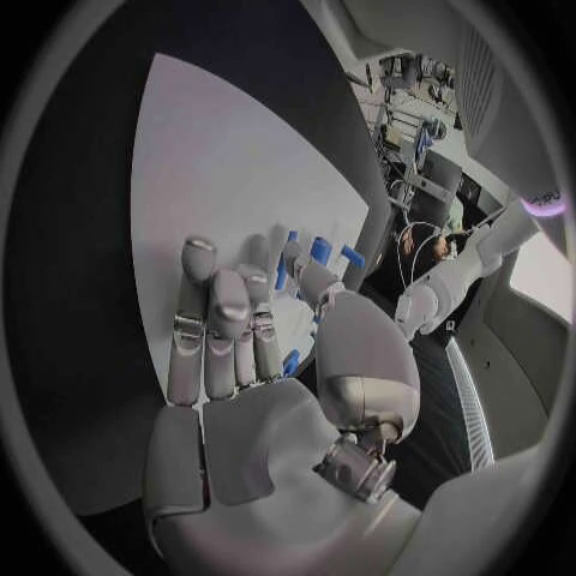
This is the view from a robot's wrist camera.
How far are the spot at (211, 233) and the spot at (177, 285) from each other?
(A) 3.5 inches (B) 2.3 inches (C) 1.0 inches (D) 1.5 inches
(D) 1.5 inches
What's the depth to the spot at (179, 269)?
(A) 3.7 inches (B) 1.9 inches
(A) 3.7 inches
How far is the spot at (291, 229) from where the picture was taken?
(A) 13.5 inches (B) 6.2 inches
(B) 6.2 inches
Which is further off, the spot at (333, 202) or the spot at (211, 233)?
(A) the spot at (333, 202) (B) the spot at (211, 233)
(A) the spot at (333, 202)
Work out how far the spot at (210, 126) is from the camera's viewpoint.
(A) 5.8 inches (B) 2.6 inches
(B) 2.6 inches
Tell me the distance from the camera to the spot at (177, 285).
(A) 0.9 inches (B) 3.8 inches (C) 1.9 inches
(B) 3.8 inches
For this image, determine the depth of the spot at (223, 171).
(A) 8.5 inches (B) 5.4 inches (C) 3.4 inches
(C) 3.4 inches
